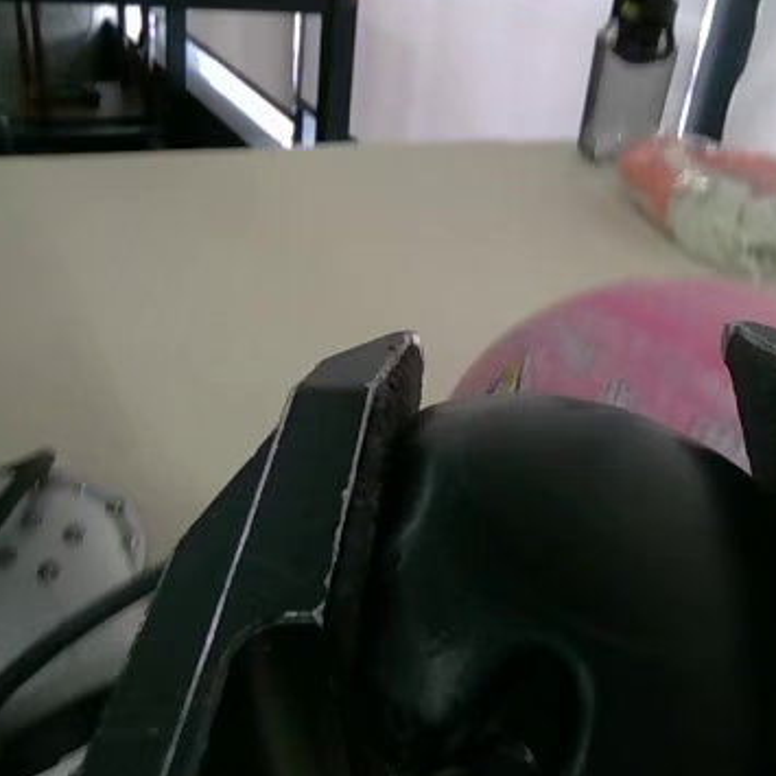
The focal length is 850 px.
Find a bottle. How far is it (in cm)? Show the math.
Pixel: (632, 62)
Opposite edges: (595, 55), (671, 69)
Apparent size = sqrt((671 - 595)**2 + (69 - 55)**2) = 77 px
Real size ~ 8.1 cm
Distance from the camera = focal length * real size / apparent size = 850 * 8.1 / 77 = 89.4 cm
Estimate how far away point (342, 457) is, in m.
0.07
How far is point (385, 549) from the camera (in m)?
0.07
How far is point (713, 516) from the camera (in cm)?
7.2
